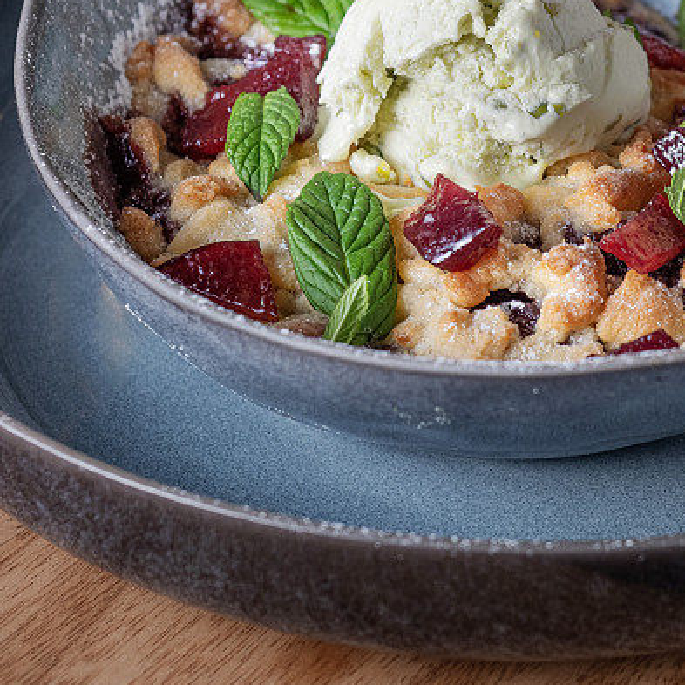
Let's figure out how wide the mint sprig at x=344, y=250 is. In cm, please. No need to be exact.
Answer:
2
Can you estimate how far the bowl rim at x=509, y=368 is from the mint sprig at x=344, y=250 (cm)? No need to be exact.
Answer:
5
